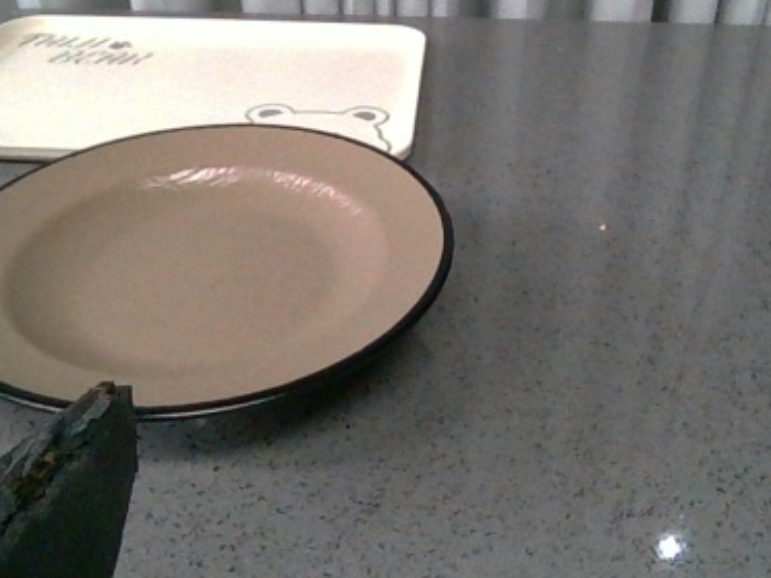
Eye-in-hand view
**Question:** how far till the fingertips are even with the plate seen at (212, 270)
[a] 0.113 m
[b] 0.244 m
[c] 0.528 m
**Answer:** b

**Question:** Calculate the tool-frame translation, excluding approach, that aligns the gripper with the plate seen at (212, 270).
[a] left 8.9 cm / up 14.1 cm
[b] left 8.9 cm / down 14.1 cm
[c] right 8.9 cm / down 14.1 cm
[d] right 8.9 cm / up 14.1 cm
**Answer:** b

